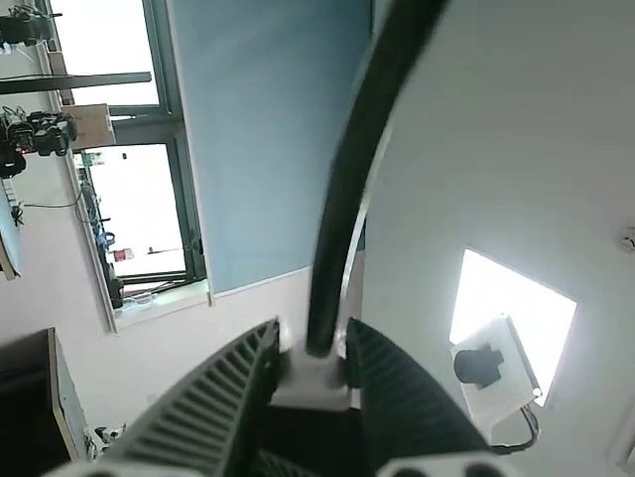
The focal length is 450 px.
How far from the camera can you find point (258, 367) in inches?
4.13

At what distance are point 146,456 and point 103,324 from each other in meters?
2.214

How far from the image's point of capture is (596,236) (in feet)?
3.091

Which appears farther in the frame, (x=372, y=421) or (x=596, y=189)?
(x=596, y=189)

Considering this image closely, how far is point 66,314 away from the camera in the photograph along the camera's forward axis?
1.971 m

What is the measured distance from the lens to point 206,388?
0.315 feet

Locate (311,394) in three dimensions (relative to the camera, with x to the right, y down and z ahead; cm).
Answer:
(-0.1, 3.9, 11.2)

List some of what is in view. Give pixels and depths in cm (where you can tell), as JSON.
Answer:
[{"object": "blue blind", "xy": [258, 139]}, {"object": "bright ceiling panel", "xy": [511, 303]}, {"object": "window", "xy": [149, 211]}, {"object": "white plug", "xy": [316, 376], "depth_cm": 11.3}]

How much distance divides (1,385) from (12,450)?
10.53 inches

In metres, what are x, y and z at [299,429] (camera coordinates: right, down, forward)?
(-0.004, 0.047, 0.110)

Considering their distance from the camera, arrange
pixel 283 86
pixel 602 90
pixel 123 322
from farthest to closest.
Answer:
pixel 123 322, pixel 283 86, pixel 602 90

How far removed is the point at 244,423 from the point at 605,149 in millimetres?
1019

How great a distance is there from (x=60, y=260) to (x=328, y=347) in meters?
2.044

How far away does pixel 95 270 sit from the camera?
1928 millimetres

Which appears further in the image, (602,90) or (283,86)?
(283,86)

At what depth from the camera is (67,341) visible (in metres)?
2.031

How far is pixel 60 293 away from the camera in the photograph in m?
1.922

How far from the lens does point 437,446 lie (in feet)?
0.276
